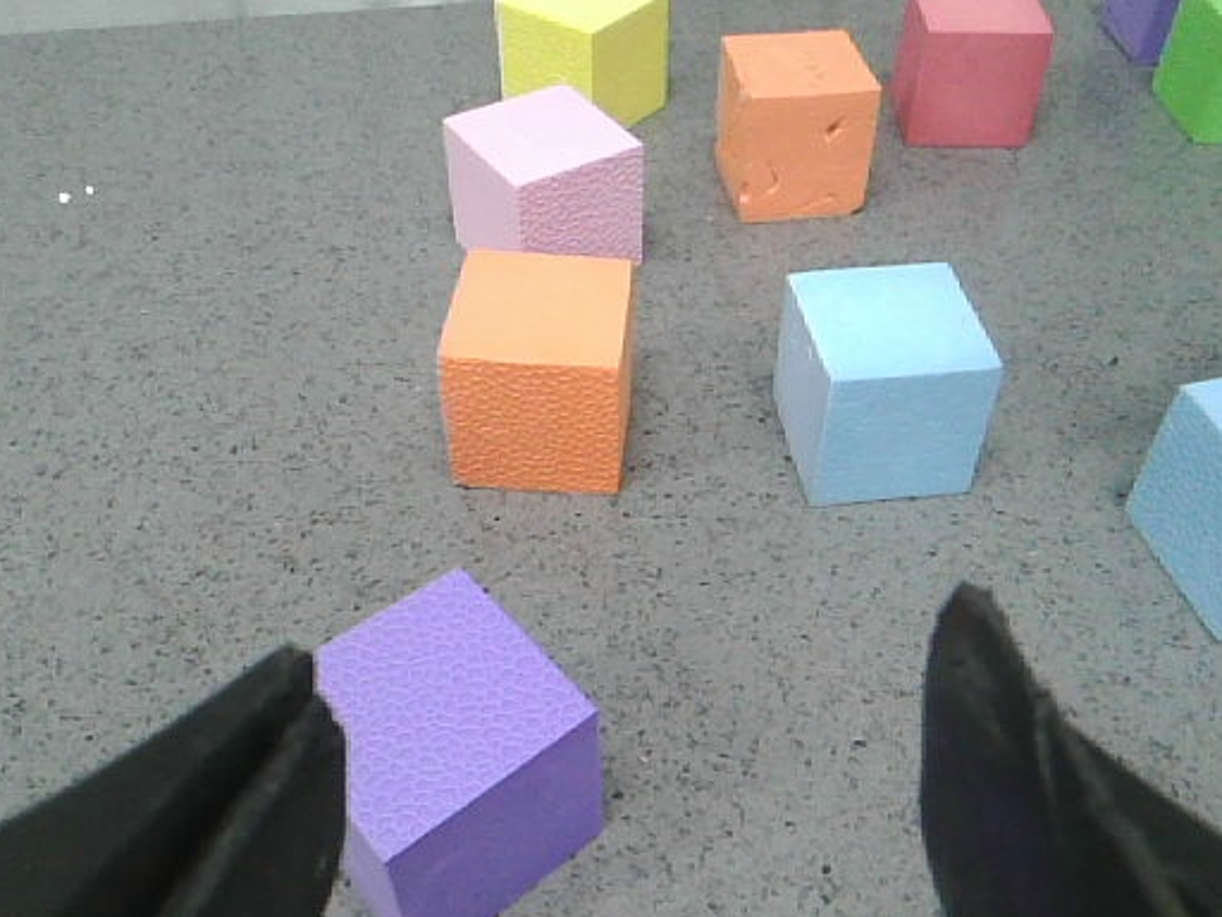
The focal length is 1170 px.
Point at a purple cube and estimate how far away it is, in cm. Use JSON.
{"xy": [473, 739], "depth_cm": 27.4}
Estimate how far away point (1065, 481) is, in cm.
42.4
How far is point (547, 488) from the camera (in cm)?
41.2
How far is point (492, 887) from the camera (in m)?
0.29
